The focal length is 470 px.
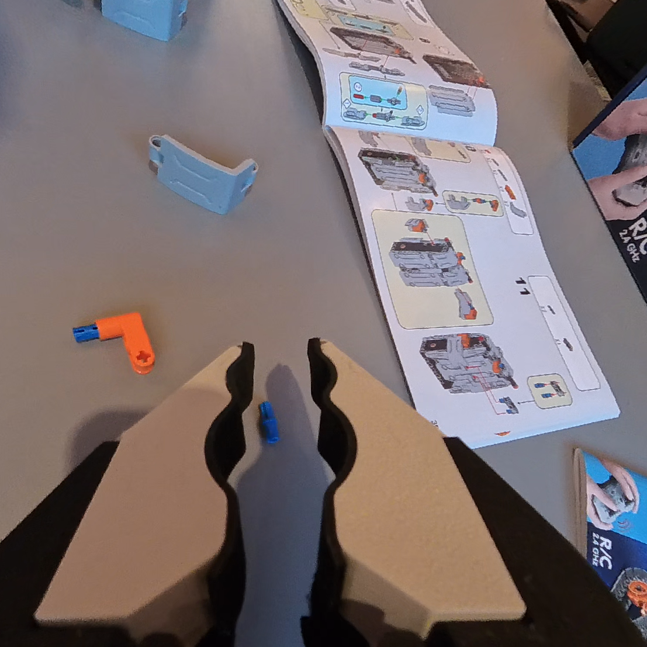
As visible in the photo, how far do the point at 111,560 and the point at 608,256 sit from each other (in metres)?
0.35

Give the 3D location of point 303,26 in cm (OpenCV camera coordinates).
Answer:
(-1.4, -16.5, 29.6)

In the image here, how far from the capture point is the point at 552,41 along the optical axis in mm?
452

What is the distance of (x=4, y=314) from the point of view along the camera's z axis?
161mm

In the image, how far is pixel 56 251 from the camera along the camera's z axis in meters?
0.18

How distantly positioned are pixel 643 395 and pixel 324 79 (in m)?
0.25

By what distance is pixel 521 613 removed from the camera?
2.41 inches

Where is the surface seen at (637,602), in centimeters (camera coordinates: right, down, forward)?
(13.6, 12.4, 20.2)

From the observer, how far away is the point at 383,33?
330mm

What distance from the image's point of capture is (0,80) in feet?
0.69

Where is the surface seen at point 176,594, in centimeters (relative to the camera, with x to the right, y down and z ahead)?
(-2.1, 3.9, 6.0)

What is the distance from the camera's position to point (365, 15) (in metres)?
0.34

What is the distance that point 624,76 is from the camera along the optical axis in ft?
1.53

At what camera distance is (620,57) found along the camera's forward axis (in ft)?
1.52
